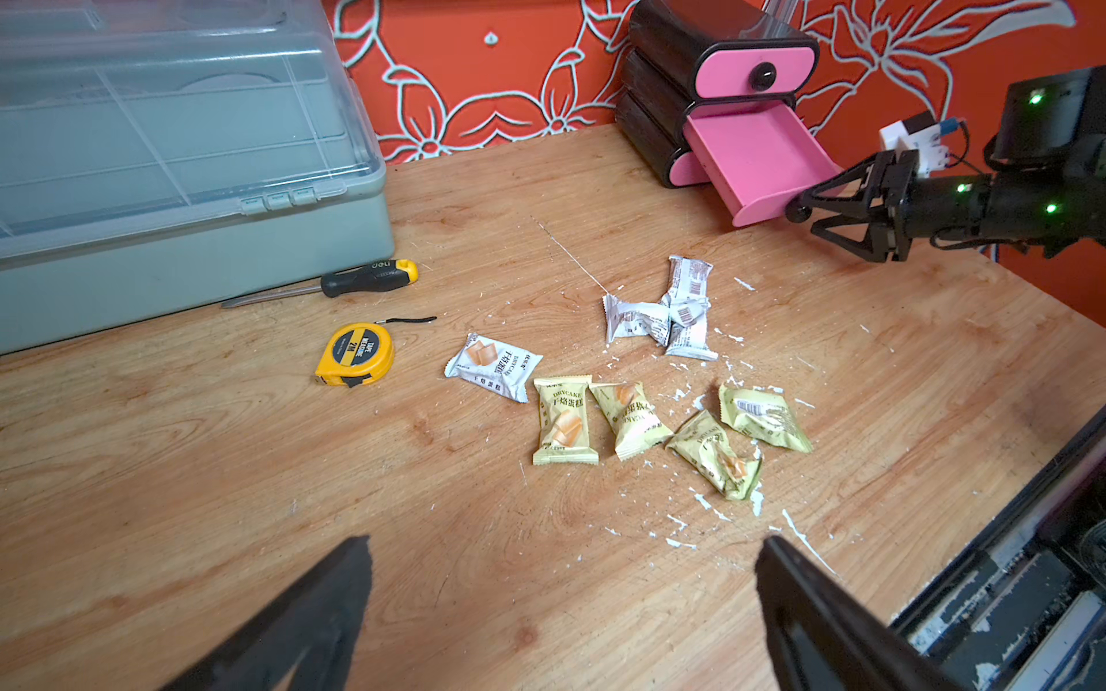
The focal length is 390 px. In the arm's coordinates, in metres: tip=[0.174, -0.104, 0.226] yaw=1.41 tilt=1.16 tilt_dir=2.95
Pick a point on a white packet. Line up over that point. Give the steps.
White packet: pixel (489, 363)
Where the gripper would land: (534, 632)
Offset right in the image ≈ -0.050 m
Offset up in the image ≈ 0.194 m
Image right, in the arm's axes = (cos(yaw), sin(yaw)) = (cos(1.41), sin(1.41)) = (0.160, 0.987)
Image up, in the arm's axes = (-sin(yaw), cos(yaw)) = (-0.987, 0.160)
Move = offset right × image right + offset up × image up = -0.050 × (0.160, 0.987) + 0.194 × (-0.987, 0.160) = (-0.199, -0.018) m
New position = tip + move = (0.174, -0.104) + (-0.199, -0.018) = (-0.025, -0.122) m
Distance to move = √((-0.199)² + (-0.018)²) = 0.200 m
Already lined up (within 0.02 m)? 0.200 ≥ 0.02, so no
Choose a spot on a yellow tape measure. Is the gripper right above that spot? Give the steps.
Yellow tape measure: pixel (359, 356)
Where the gripper would land: (534, 632)
Offset right in the image ≈ -0.169 m
Offset up in the image ≈ 0.192 m
Image right, in the arm's axes = (cos(yaw), sin(yaw)) = (cos(1.41), sin(1.41)) = (0.160, 0.987)
Image up, in the arm's axes = (-sin(yaw), cos(yaw)) = (-0.987, 0.160)
Move = offset right × image right + offset up × image up = -0.169 × (0.160, 0.987) + 0.192 × (-0.987, 0.160) = (-0.217, -0.136) m
New position = tip + move = (0.174, -0.104) + (-0.217, -0.136) = (-0.043, -0.240) m
Distance to move = √((-0.217)² + (-0.136)²) = 0.256 m
Lined up (within 0.02 m)? 0.256 ≥ 0.02, so no
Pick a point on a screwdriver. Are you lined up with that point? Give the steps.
Screwdriver: pixel (389, 274)
Where the gripper would land: (534, 632)
Offset right in the image ≈ -0.168 m
Offset up in the image ≈ 0.292 m
Image right, in the arm's axes = (cos(yaw), sin(yaw)) = (cos(1.41), sin(1.41)) = (0.160, 0.987)
Image up, in the arm's axes = (-sin(yaw), cos(yaw)) = (-0.987, 0.160)
Move = offset right × image right + offset up × image up = -0.168 × (0.160, 0.987) + 0.292 × (-0.987, 0.160) = (-0.315, -0.119) m
New position = tip + move = (0.174, -0.104) + (-0.315, -0.119) = (-0.141, -0.223) m
Distance to move = √((-0.315)² + (-0.119)²) = 0.337 m
Lined up (within 0.02 m)? 0.337 ≥ 0.02, so no
